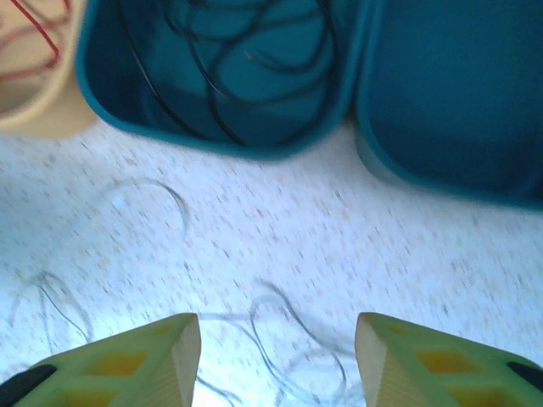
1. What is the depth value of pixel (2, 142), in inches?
10.2 in.
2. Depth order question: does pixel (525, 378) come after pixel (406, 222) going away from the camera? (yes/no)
No.
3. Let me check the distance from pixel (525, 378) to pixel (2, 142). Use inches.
13.2 in.
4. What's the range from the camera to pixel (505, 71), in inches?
9.8 in.
